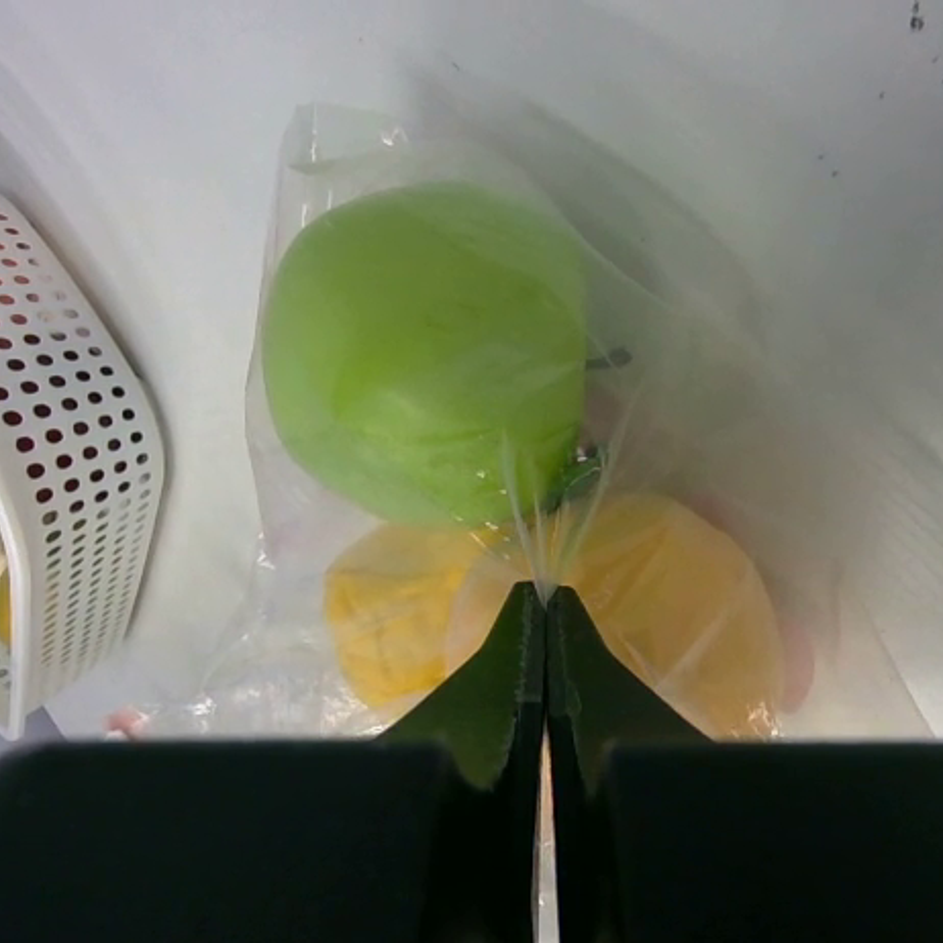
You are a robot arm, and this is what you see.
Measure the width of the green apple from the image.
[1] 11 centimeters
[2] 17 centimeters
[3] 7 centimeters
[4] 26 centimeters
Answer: [3] 7 centimeters
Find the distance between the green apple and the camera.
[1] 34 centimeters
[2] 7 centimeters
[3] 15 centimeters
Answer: [3] 15 centimeters
